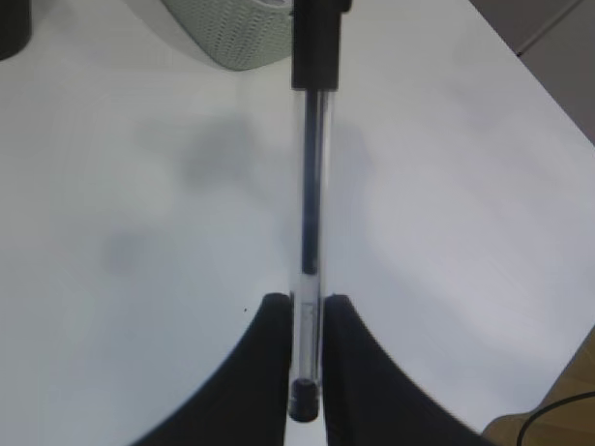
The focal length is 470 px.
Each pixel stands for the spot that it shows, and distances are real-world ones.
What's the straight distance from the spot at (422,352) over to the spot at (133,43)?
36 centimeters
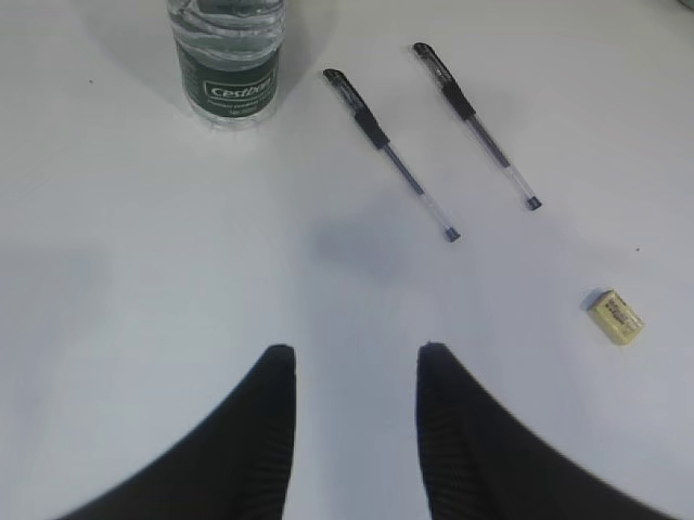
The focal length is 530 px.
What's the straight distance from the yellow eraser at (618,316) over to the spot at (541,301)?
5 centimeters
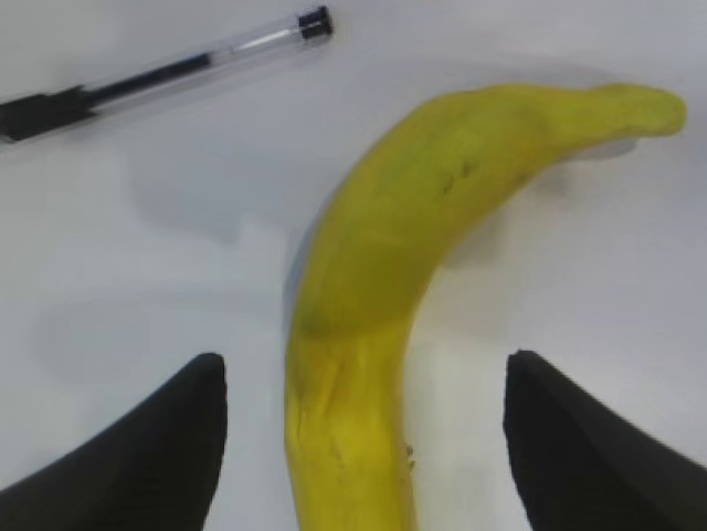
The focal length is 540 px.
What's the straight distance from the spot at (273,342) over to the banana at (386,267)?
6 centimeters
